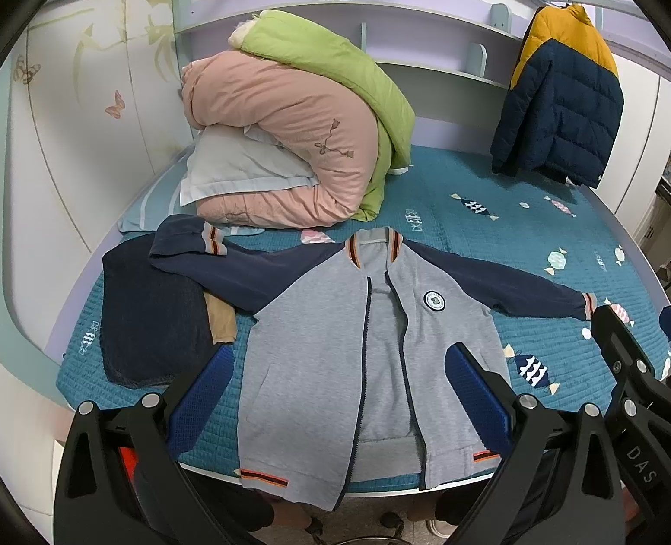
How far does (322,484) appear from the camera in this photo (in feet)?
0.992

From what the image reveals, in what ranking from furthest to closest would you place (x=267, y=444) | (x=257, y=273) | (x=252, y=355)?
(x=257, y=273) > (x=252, y=355) > (x=267, y=444)

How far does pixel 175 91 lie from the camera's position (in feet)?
2.483

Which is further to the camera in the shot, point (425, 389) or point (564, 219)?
point (564, 219)

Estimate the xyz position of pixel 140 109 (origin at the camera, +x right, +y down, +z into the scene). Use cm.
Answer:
(-67.0, -55.4, 59.0)

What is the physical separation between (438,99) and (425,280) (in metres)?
0.878

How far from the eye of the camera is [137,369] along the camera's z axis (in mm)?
357

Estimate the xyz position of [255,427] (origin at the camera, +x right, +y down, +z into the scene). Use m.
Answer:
(-0.128, 0.248, 0.359)

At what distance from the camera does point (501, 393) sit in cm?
7.1

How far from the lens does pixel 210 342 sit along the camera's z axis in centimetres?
40.3

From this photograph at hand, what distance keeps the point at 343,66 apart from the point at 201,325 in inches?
26.08

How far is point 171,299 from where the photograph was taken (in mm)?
405

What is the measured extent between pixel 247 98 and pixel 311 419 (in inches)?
25.71

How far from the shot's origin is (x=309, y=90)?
19.01 inches

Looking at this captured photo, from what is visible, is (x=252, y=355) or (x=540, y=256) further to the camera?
(x=540, y=256)

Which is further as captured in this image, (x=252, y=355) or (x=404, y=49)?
(x=404, y=49)

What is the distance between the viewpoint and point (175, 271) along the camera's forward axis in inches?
16.72

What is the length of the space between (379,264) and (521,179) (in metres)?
0.915

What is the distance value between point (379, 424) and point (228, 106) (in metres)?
0.715

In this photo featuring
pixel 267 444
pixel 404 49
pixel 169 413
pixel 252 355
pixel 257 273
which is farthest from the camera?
pixel 404 49

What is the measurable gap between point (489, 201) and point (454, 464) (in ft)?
2.707

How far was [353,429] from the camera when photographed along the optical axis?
0.359 m

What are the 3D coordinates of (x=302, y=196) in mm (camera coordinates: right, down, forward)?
(-80, -181, 616)
